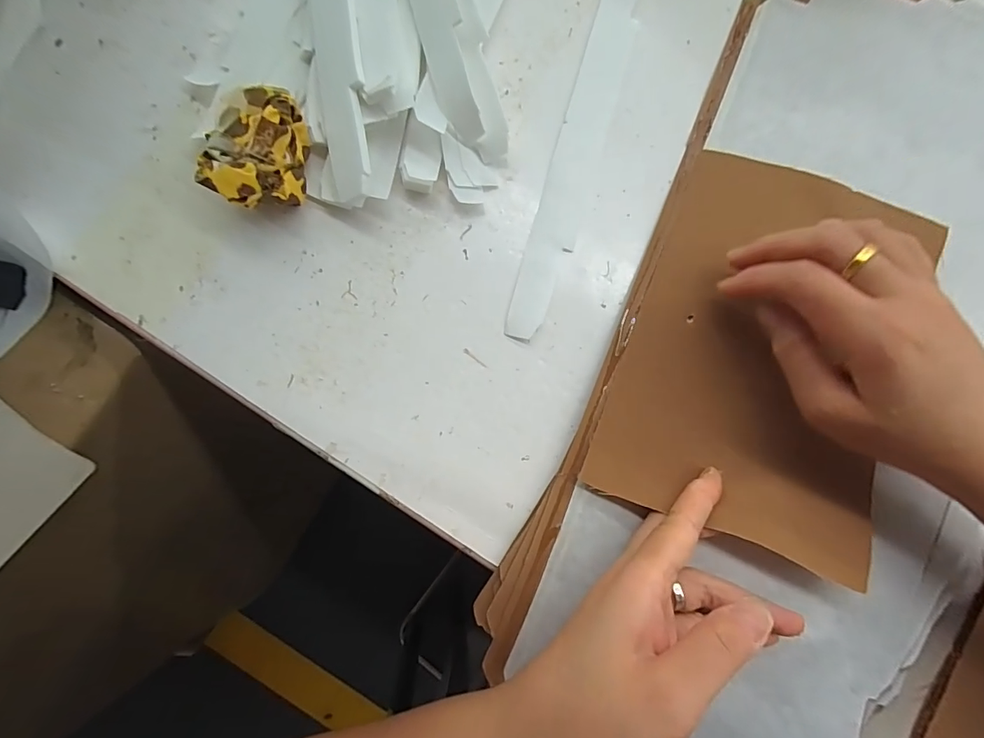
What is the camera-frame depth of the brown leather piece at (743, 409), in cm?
23.8
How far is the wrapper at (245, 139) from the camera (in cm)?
23.9
